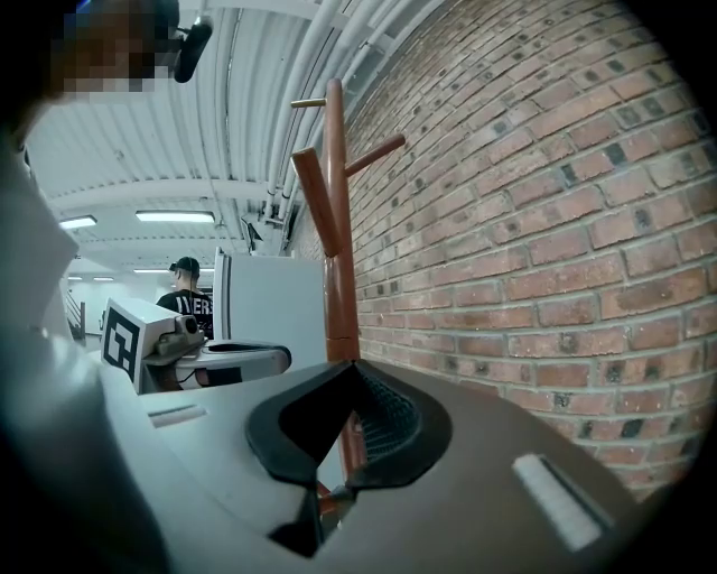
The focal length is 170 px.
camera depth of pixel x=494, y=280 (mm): 299
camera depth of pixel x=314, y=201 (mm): 122
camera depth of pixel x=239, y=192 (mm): 1769
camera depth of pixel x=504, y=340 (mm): 275
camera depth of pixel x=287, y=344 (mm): 623
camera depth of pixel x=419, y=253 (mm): 479
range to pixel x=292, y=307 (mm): 663
